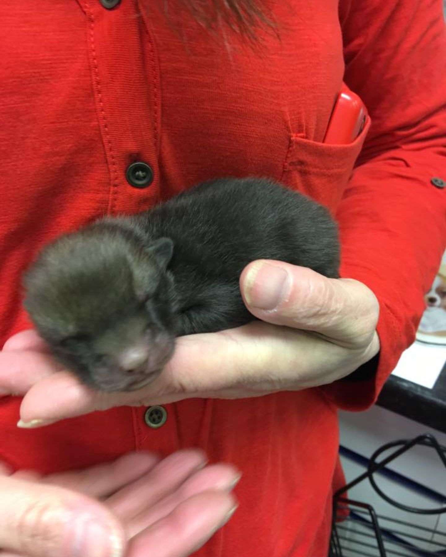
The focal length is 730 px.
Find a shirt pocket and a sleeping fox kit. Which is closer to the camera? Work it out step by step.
Shirt pocket: pixel (321, 167), depth ≈ 34.9 cm
Sleeping fox kit: pixel (167, 276), depth ≈ 31.7 cm
Compare the depths: 31.7 < 34.9
Closer to the camera: sleeping fox kit
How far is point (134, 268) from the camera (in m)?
0.30
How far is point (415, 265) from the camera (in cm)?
37.8
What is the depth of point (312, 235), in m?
0.33
